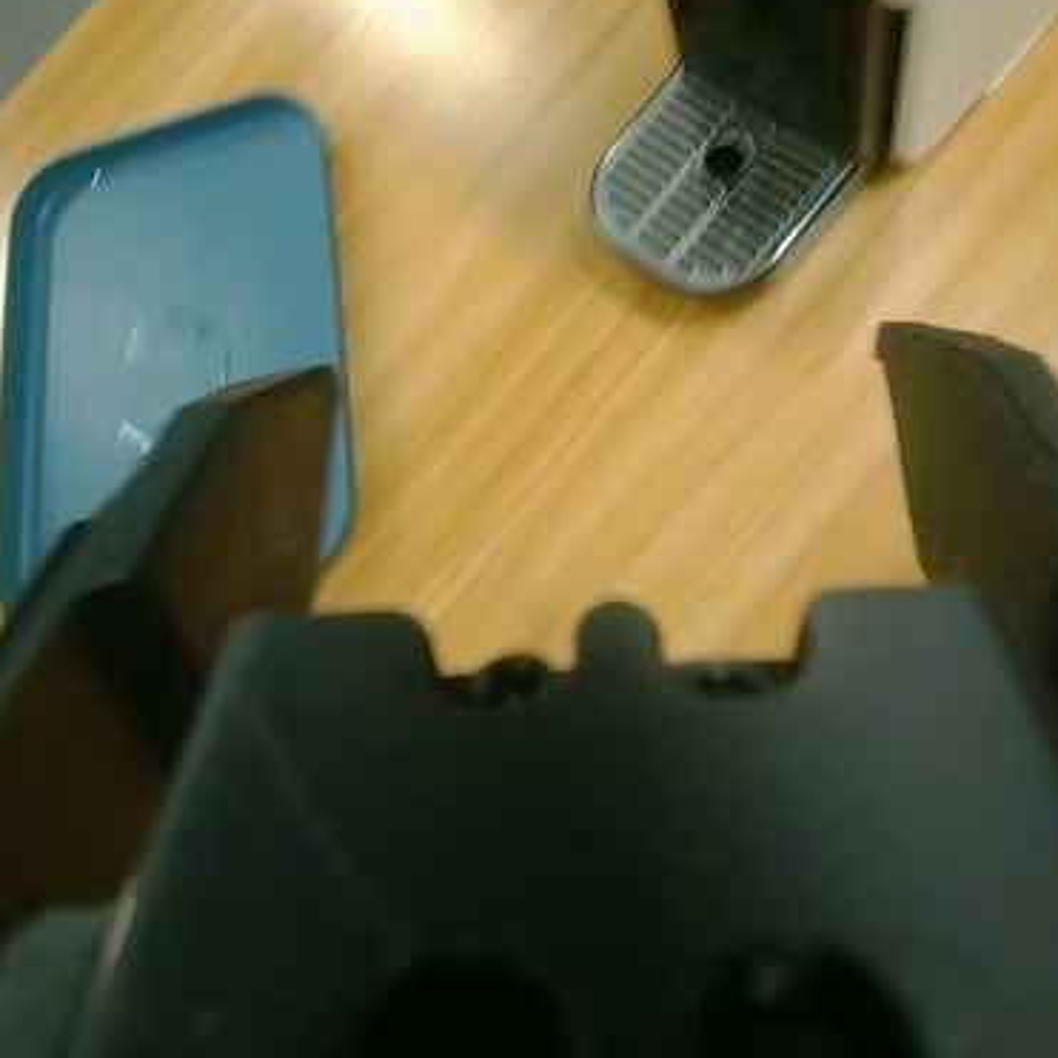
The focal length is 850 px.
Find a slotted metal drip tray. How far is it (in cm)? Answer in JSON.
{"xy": [711, 189], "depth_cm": 31.8}
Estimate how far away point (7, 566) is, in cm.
37.0
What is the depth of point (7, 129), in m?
0.45
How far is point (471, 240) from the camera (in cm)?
36.7
